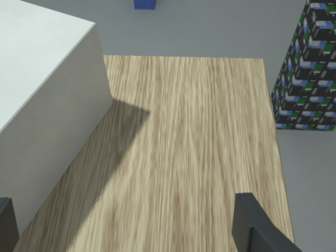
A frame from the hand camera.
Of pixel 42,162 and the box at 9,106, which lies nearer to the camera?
the box at 9,106
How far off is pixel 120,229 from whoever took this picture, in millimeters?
231 mm
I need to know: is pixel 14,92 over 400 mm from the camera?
no
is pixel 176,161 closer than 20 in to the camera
yes
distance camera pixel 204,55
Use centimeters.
167.4 cm
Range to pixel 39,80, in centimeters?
19.5 cm
